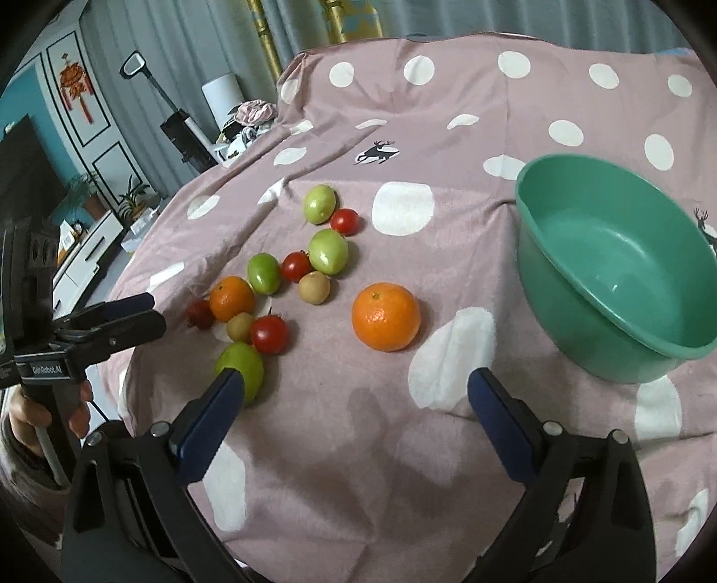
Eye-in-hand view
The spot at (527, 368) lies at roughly 15.0 centimetres from the camera.
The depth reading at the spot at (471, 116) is 40.8 centimetres.
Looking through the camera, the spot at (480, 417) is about 9.2 centimetres away.
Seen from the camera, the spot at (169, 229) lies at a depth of 39.7 centimetres.
